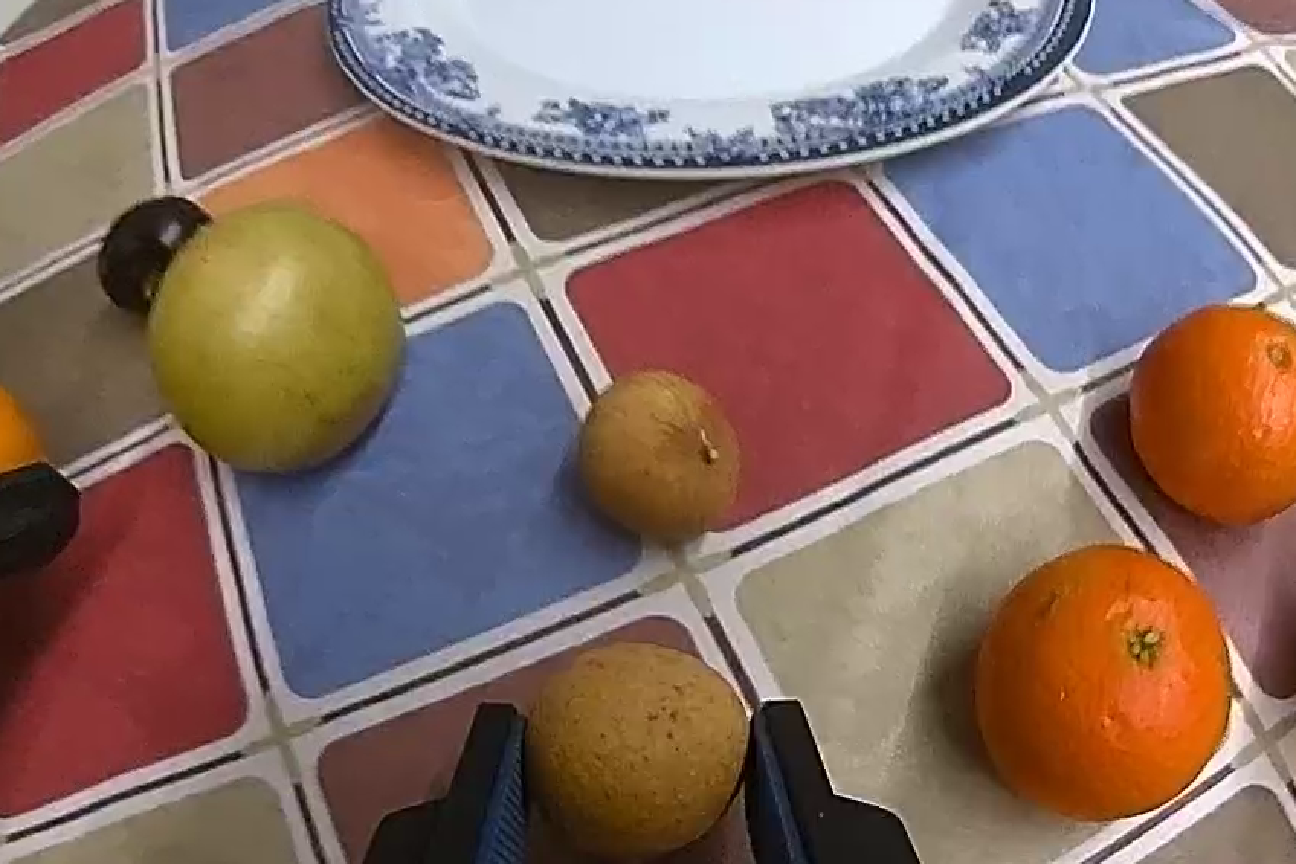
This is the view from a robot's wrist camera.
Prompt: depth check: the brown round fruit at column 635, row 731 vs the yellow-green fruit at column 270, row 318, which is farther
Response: That's the yellow-green fruit.

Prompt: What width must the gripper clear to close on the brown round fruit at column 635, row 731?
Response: Looks like 26 mm.

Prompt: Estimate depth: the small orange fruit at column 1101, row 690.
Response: Roughly 114 mm.

